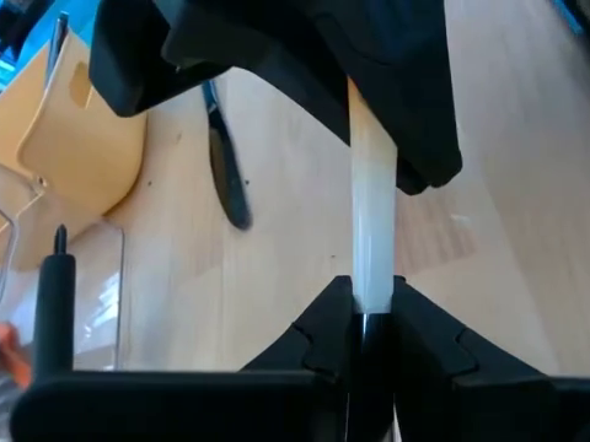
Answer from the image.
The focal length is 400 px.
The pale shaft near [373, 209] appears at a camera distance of 96 mm.
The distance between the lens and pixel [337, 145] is 209 mm.
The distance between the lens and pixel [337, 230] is 187 mm.
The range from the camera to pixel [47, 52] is 352 mm.
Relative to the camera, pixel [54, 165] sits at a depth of 284 mm.
